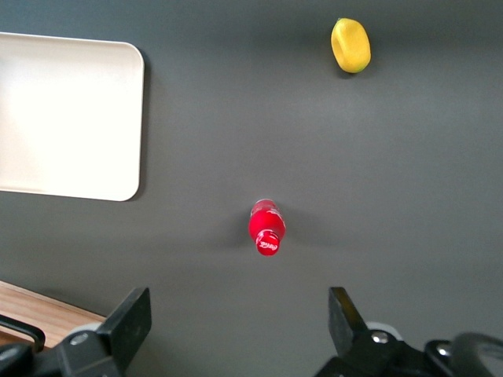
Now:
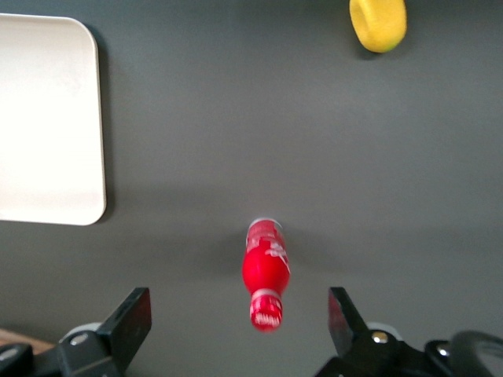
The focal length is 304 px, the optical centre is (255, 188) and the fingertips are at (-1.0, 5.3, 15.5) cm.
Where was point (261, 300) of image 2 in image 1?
[264, 234]
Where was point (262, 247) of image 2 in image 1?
[264, 209]
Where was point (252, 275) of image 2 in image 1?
[257, 224]
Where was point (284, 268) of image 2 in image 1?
[281, 222]
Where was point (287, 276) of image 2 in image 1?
[283, 227]
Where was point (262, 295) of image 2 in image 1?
[264, 231]
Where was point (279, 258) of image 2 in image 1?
[277, 215]
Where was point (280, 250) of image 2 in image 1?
[278, 212]
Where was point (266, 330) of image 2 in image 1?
[267, 252]
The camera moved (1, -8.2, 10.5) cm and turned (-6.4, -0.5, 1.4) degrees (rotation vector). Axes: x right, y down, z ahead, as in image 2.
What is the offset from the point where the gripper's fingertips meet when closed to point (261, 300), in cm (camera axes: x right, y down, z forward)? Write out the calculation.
Match in image 1: (264, 234)
Lens distortion: small
Corrected for the turn = (264, 234) rotated by (6.4, 0.5, -1.4) degrees = (267, 199)
Parallax in y = 199 − 300 = -101 px
Pixels from centre = 199 − 188 = 11 px
Depth = (focal length × move down − pixels from centre × move ahead) ÷ parallax = (304 × (-8.2) − 11 × 10.5) ÷ (-101) = (-2492.8 − 115.5) ÷ (-101) = -2608.3 ÷ (-101) = 25.8 cm
Right of the camera = (x − centre x) × depth ÷ focal length = (261 − 255) × 25.8 ÷ 304 = 0.5 cm
Down from the camera = (y − centre y) × depth ÷ focal length = (300 − 188) × 25.8 ÷ 304 = 9.5 cm
From the fingertips = (right, down, depth) − fingertips = (0.5, 9.5, 25.8) − (-1.0, 5.3, 15.5) = (1.5, 4.2, 10.3) cm
If I closed now, would that point be between the fingertips? no
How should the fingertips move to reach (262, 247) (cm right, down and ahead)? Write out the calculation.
Match in image 1: (264, 209)
Lens distortion: small
Corrected for the turn = (264, 209) rotated by (6.4, 0.5, -1.4) degrees = (267, 175)
Parallax in y = 175 − 247 = -72 px
Pixels from centre = 175 − 188 = -13 px
Depth = (focal length × move down − pixels from centre × move ahead) ÷ parallax = (304 × (-8.2) − (-13) × 10.5) ÷ (-72) = (-2492.8 − (-136.5)) ÷ (-72) = -2356.3 ÷ (-72) = 32.7 cm
Right of the camera = (x − centre x) × depth ÷ focal length = (262 − 255) × 32.7 ÷ 304 = 0.8 cm
Down from the camera = (y − centre y) × depth ÷ focal length = (247 − 188) × 32.7 ÷ 304 = 6.3 cm
From the fingertips = (right, down, depth) − fingertips = (0.8, 6.3, 32.7) − (-1.0, 5.3, 15.5) = (1.8, 1.0, 17.2) cm
If I closed now, would that point be between the fingertips? no
